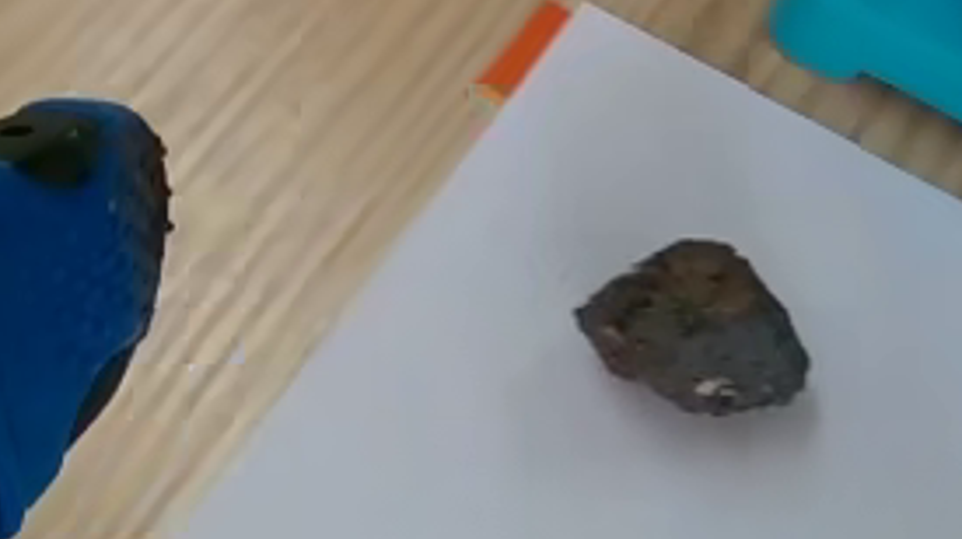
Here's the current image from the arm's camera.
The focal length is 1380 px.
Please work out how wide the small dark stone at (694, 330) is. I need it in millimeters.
21 millimeters wide.

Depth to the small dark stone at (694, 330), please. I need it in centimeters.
I'd say 16.5 centimeters.

